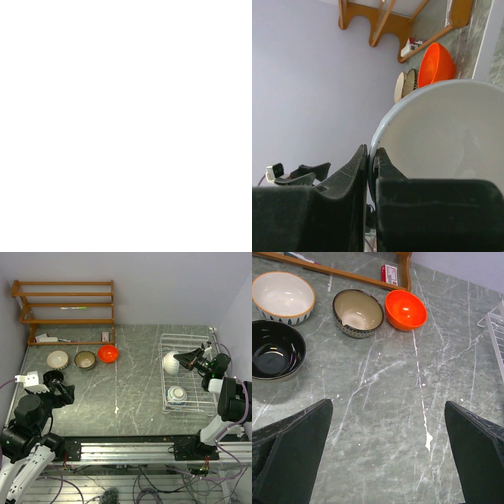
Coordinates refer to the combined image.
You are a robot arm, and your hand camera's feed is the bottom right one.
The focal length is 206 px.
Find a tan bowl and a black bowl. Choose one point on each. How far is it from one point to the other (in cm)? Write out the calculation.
Tan bowl: pixel (357, 310), depth ≈ 47.9 cm
Black bowl: pixel (266, 350), depth ≈ 36.7 cm
Gap in the image plane ≈ 18.1 cm
Depth gap = 47.9 - 36.7 = 11.2 cm
Distance = √(gap in the image plane² + depth gap²) = √(18.1² + 11.2²) = 21.3 cm
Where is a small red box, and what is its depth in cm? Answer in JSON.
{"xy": [389, 274], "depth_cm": 57.3}
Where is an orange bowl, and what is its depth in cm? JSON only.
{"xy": [405, 309], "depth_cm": 53.8}
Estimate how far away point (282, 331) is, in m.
0.364
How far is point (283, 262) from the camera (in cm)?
47.5
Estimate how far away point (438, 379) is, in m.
0.517
